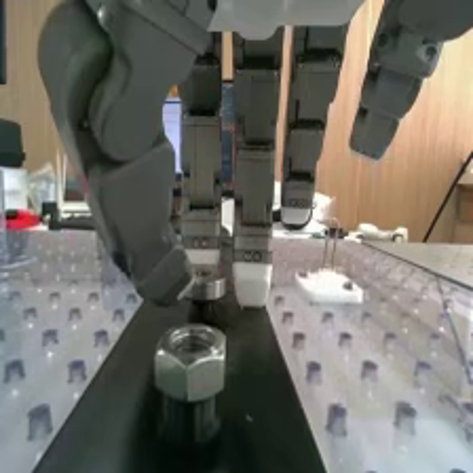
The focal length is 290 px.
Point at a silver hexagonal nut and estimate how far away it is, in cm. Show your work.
Pixel: (188, 360)
Opposite edges: (155, 364), (224, 364)
Span in pixels = 224 - 155 = 69 px
True span ≈ 1.8 cm
Distance = focal length · true span / span in pixels = 290 · 1.8 / 69 = 7.6 cm
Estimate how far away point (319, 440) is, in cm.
8.8
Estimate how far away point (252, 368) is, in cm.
10.5
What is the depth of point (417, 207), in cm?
275.5
